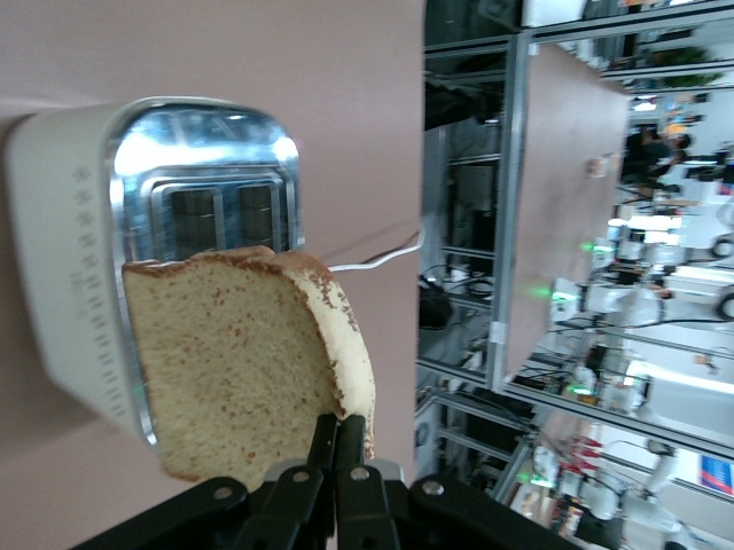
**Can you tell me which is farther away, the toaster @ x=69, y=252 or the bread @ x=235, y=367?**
The toaster, by depth.

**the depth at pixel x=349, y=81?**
Estimated at 66.3 cm.

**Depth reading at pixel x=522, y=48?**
I'd say 129.3 cm.

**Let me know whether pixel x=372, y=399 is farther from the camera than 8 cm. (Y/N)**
Y

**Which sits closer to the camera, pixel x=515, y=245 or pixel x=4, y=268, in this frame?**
It's pixel x=4, y=268.

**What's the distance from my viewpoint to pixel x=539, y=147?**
152.5 cm, roughly.

